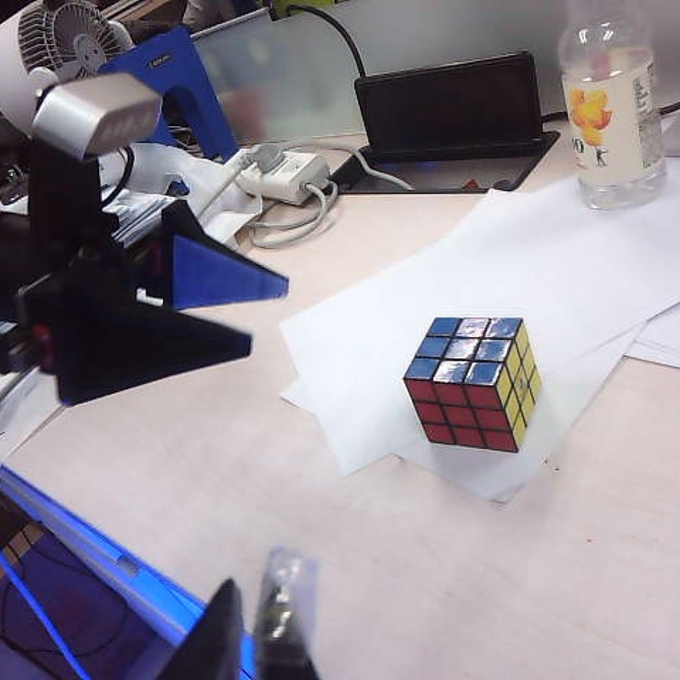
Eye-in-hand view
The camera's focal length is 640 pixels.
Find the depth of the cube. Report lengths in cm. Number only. 35.8
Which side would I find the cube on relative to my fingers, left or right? right
